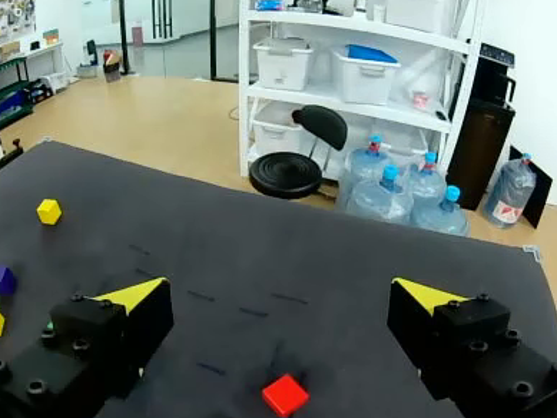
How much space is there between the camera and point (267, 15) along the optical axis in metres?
1.22

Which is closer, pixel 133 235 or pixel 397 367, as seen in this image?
pixel 397 367

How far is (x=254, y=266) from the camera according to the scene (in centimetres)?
39.2

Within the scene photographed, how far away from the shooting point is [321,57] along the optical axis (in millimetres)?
1652

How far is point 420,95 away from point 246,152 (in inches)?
41.32

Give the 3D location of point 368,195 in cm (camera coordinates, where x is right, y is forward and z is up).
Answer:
(35.7, 116.4, 5.0)

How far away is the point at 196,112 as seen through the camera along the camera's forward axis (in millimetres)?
2625

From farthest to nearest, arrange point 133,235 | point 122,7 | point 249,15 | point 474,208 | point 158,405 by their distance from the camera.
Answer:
1. point 122,7
2. point 474,208
3. point 249,15
4. point 133,235
5. point 158,405

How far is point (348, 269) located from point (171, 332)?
0.24 m

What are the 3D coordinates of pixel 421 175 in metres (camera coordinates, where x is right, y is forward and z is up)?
(0.627, 1.219, 0.138)

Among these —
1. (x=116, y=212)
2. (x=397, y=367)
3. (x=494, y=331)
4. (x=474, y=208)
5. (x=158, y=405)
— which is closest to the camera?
(x=494, y=331)

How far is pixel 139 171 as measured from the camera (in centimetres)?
54.9

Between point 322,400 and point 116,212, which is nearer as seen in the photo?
point 322,400

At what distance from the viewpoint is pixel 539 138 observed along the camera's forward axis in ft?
4.61

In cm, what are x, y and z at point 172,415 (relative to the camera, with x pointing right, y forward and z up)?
(-10.4, 23.2, -20.5)

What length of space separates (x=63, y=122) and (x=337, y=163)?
278.6cm

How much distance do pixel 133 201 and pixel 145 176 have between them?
0.242ft

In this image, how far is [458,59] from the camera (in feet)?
4.51

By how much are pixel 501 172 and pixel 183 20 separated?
11.774 ft

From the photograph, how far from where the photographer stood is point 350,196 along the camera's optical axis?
1.25 metres

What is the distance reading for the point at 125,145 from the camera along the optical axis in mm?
2139

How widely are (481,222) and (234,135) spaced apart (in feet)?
6.17

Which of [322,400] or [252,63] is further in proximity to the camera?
[252,63]
